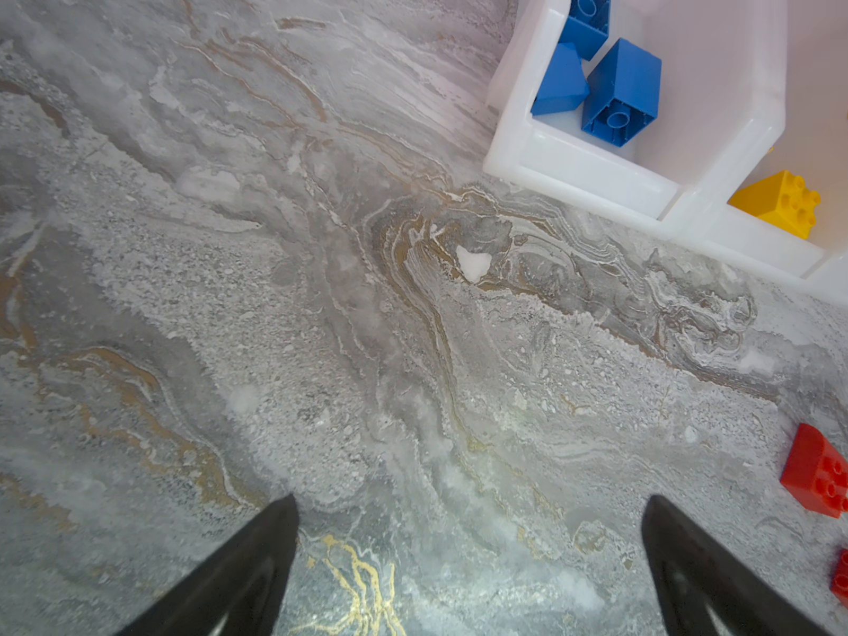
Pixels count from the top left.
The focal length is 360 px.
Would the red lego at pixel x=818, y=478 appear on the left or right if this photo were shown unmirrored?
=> right
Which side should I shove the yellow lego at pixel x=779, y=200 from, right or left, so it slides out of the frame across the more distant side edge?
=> right
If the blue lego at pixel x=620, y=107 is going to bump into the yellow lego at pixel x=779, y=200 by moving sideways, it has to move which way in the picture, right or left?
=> right
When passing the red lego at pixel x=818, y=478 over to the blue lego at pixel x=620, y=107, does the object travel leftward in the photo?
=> yes
